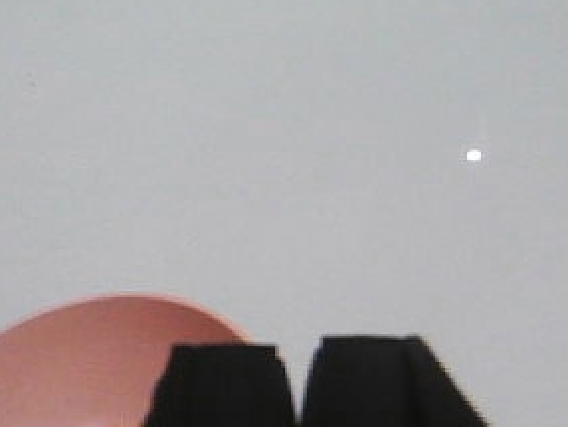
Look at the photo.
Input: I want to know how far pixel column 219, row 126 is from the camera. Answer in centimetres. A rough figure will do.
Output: Somewhere near 58 cm.
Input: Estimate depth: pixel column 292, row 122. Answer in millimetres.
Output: About 575 mm.
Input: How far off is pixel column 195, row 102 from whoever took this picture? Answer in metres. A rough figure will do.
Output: I'd estimate 0.61 m.
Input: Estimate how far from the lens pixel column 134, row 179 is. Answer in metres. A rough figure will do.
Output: Around 0.55 m.
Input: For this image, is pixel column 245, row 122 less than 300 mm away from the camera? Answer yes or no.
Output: no
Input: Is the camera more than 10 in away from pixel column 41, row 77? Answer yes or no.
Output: yes
